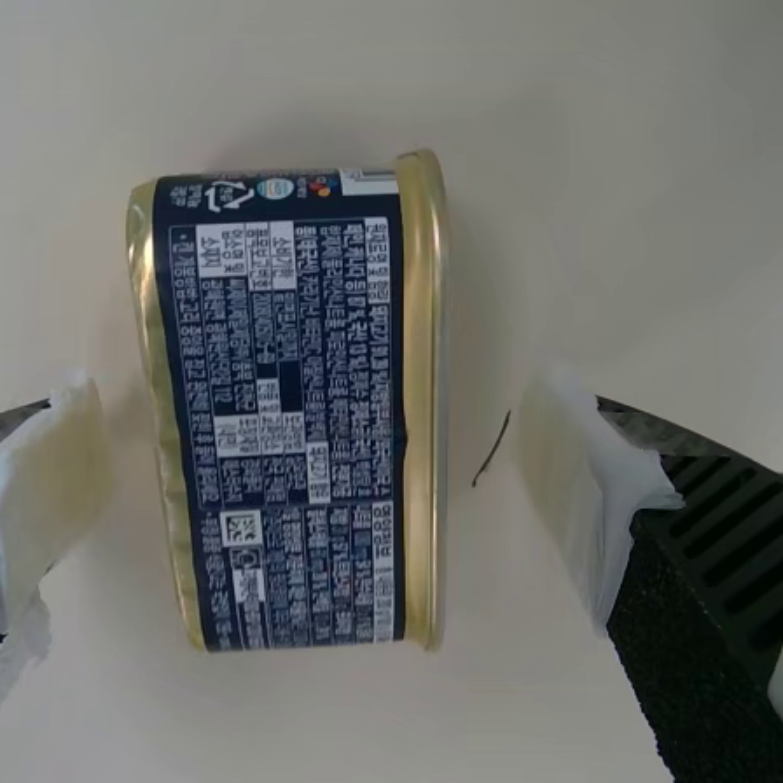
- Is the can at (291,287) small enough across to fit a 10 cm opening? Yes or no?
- yes
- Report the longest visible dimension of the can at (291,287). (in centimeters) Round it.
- 8 cm.
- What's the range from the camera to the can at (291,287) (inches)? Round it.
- I'd say 4 in.
